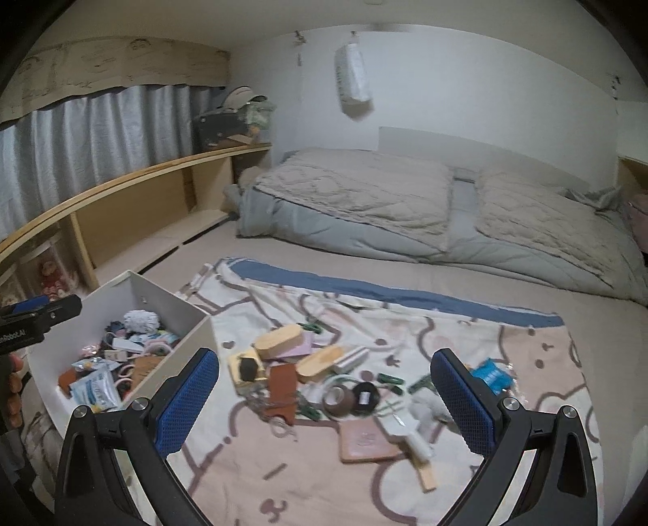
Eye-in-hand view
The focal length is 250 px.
[INFO] camera range to the flat tan square seen at column 367, row 439 (millimeters): 276
[INFO] distance camera to the patterned cloth seen at column 324, row 465 (millimeters): 253
[INFO] depth of the glossy tape roll seen at column 338, row 399 (millimeters): 317
[INFO] larger camera distance the surface at column 231, row 201 or the surface at column 237, row 406: surface at column 231, row 201
[INFO] the brown leather pouch seen at column 282, row 384 distance from viewpoint (millimeters): 352
